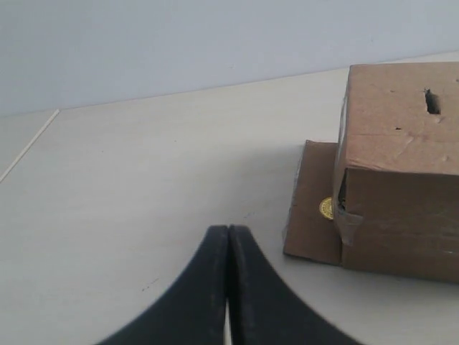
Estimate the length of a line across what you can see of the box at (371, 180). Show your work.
Physical size ≈ 21.3 cm
Edges: (371, 65), (371, 271)
Apparent size = 271 - 65 = 206 px
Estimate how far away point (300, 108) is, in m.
0.56
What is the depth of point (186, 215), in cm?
40.4
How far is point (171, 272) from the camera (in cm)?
34.2
